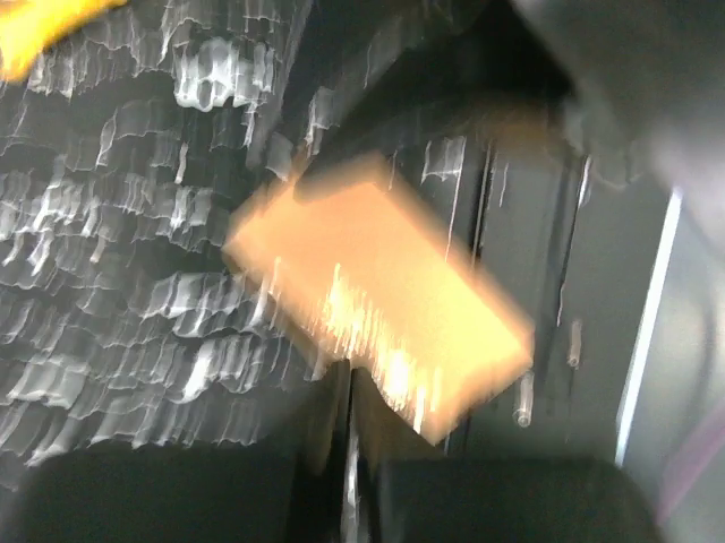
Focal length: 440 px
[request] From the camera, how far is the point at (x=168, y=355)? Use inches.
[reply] Close to 13.6in.
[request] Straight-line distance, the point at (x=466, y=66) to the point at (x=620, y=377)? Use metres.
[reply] ~0.296m
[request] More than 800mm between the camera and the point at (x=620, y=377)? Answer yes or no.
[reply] No
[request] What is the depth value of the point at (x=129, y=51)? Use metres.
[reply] Depth: 0.292m.
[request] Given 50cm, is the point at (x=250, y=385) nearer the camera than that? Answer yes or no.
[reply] Yes
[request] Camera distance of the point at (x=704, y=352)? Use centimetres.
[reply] It's roughly 31.5cm from the lens.
